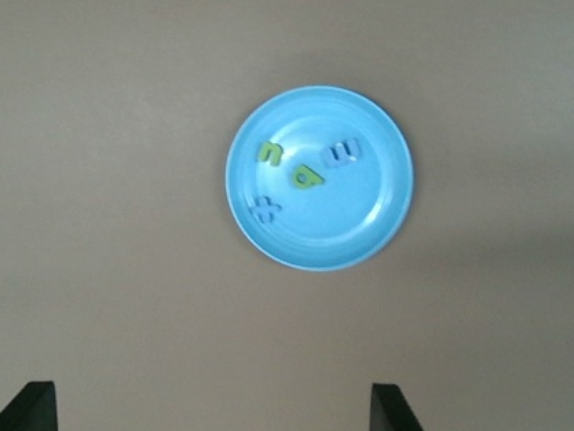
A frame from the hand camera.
**What's the distance between the surface at (238, 377) and the surface at (415, 121) (mm)?**
358 millimetres

**What's the distance between the surface at (450, 237) and the surface at (150, 376) (mm)?**
391 millimetres

**What's the distance between the surface at (62, 186) and the surface at (119, 365) (mm)?**
231 millimetres

**How far from the camera would you say the surface at (150, 376) is (mm)?**
647 millimetres

